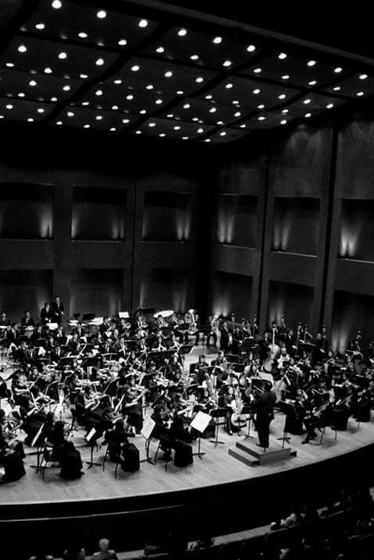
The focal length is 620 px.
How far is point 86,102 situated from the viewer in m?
18.1

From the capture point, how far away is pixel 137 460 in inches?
409

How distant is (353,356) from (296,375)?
3837 mm

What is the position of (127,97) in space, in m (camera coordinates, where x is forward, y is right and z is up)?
(17.63, -1.63, 5.05)

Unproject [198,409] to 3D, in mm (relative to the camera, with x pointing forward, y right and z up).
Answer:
(11551, 218, -2416)

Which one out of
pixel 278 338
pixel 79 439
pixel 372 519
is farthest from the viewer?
pixel 278 338

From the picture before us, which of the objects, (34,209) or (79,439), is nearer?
(79,439)

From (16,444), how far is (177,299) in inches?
613

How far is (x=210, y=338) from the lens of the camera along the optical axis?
21.7 metres

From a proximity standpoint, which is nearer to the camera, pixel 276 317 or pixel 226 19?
pixel 226 19

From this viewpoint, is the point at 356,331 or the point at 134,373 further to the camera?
the point at 356,331

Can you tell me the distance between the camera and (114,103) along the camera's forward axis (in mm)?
18272

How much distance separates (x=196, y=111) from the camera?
63.2ft

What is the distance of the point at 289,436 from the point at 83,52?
944cm

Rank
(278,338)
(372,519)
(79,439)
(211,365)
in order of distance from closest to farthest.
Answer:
(372,519), (79,439), (211,365), (278,338)

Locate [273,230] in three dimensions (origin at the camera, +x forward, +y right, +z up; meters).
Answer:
(22.14, 3.07, 1.75)

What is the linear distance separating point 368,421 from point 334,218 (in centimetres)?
792

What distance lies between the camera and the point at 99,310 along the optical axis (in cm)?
2419

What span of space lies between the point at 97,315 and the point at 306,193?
921 cm

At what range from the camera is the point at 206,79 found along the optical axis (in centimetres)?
1622

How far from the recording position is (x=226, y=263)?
956 inches

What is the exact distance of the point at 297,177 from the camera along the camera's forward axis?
21.1 meters

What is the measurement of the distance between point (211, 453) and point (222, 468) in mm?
750
